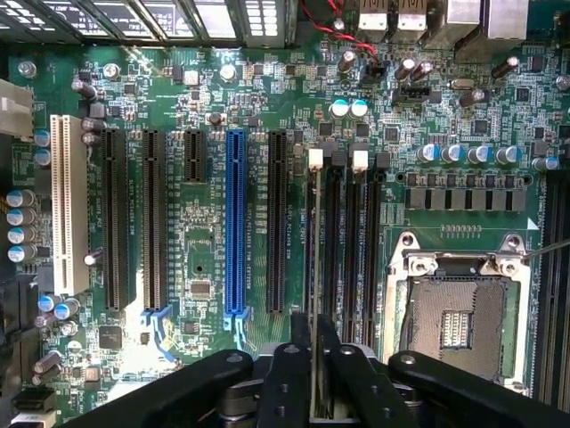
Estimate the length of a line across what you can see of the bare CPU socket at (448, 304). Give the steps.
True size: about 7.7 cm
Edges: (385, 301), (528, 310)
Size in the image = sqrt((528 - 385)^2 + (310 - 301)^2) = 143 px
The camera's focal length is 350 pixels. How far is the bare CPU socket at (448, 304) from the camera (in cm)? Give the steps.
Depth = focal length * true size / size in the image = 350 * 7.7 / 143 = 18.8 cm
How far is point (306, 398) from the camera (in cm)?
8.1
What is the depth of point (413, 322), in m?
0.182
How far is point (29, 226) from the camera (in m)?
0.177
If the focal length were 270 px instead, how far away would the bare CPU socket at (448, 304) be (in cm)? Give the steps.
Depth = focal length * true size / size in the image = 270 * 7.7 / 143 = 14.5 cm
